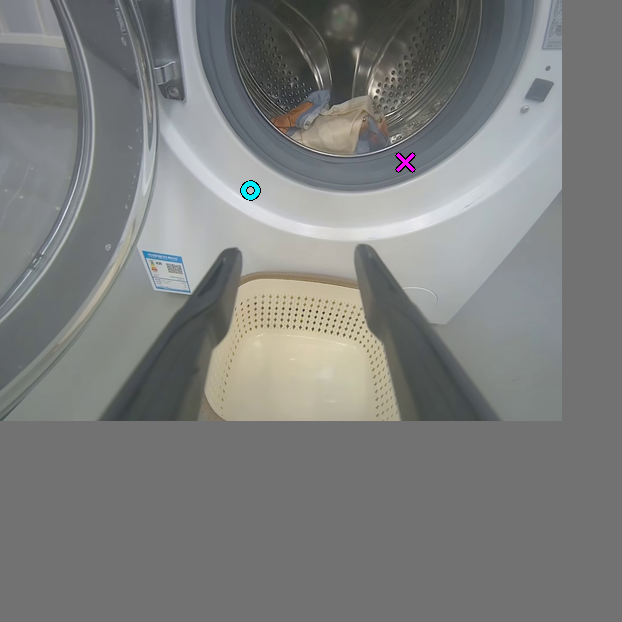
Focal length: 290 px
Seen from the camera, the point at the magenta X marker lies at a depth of 33.7 cm.
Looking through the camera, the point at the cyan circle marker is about 38.9 cm away.
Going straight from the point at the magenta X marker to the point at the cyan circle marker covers 20.1 cm.
